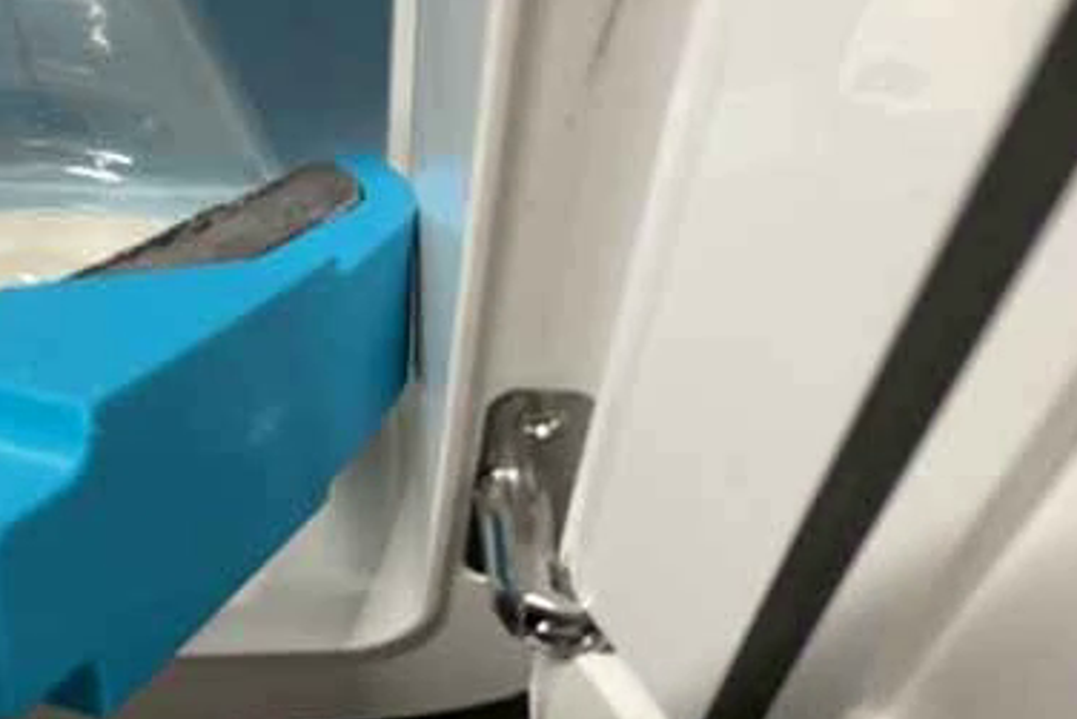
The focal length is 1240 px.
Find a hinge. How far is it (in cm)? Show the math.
Position in the image: (537, 428)
Edge pixels: (527, 390), (542, 647)
Apparent size = √((542 − 527)² + (647 − 390)²) = 257 px
True size ≈ 2.8 cm
Distance from the camera = focal length × true size ÷ apparent size = 1240 × 2.8 ÷ 257 = 13.5 cm
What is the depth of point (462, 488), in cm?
14.3
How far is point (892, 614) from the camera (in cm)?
8.9
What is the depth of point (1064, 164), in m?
0.066
